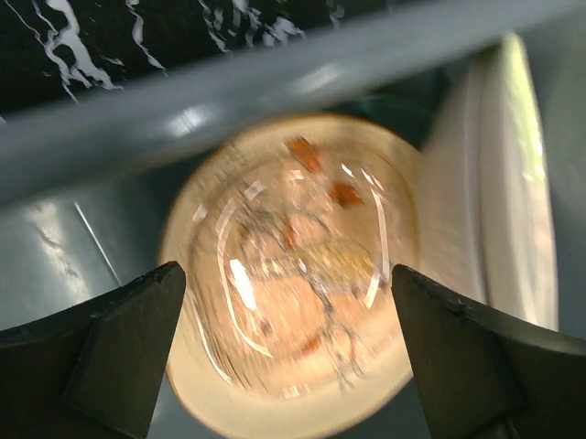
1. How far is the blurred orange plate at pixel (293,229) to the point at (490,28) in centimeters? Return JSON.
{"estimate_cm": 13}
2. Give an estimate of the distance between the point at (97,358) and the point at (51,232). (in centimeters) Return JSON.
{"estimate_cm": 17}
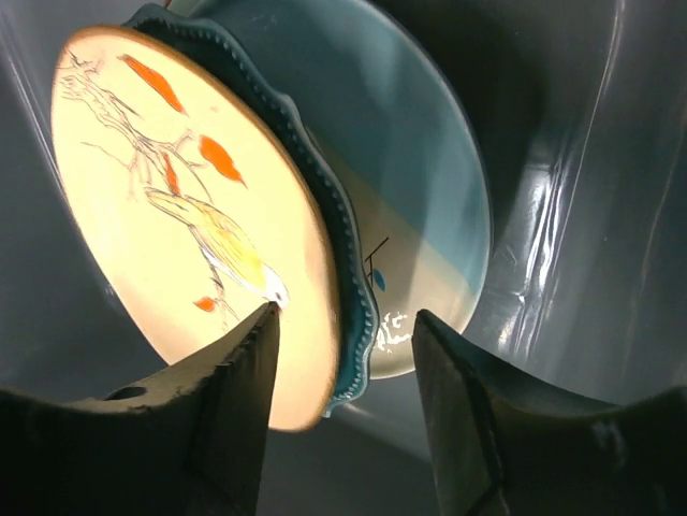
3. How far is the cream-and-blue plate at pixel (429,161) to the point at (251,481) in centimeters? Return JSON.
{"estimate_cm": 13}
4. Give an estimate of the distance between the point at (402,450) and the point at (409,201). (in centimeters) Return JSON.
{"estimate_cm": 22}
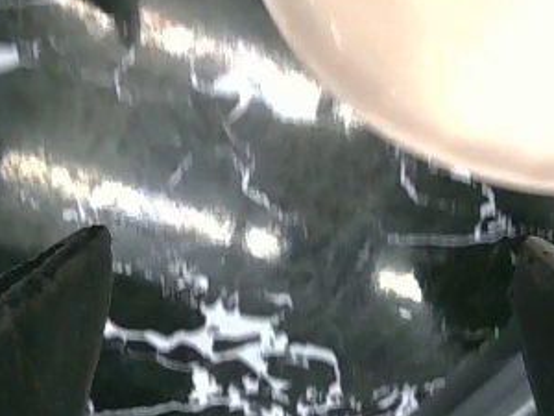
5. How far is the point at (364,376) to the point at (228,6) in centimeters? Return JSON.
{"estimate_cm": 16}
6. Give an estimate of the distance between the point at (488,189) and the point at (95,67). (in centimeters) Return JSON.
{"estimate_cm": 12}
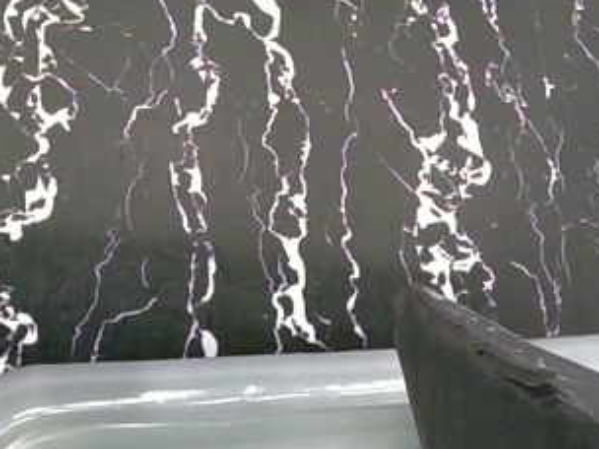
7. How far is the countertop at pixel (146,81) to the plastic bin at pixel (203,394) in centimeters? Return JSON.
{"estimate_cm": 25}
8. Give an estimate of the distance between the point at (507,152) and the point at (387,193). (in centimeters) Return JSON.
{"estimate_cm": 10}
